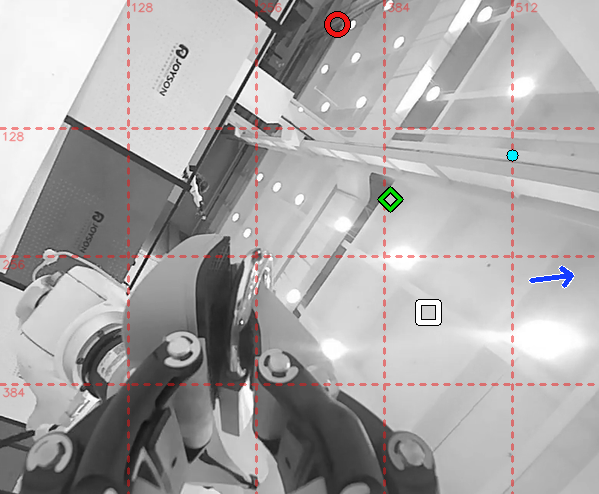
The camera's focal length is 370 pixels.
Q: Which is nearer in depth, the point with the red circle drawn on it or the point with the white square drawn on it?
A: the point with the white square drawn on it
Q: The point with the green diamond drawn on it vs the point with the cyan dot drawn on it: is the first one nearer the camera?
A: no
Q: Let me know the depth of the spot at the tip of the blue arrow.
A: 5.66 meters
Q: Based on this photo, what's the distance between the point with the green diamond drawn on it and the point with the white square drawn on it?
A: 2.73 meters
